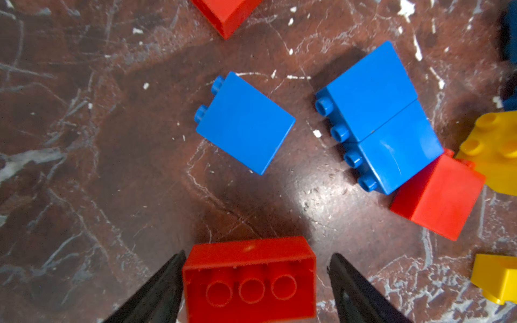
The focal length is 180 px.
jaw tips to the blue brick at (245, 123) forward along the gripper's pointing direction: 1 in
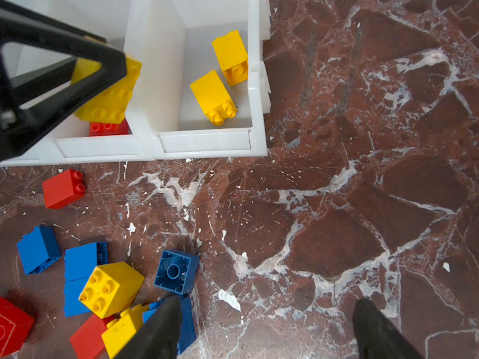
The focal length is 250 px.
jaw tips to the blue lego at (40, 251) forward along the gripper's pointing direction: 6 in
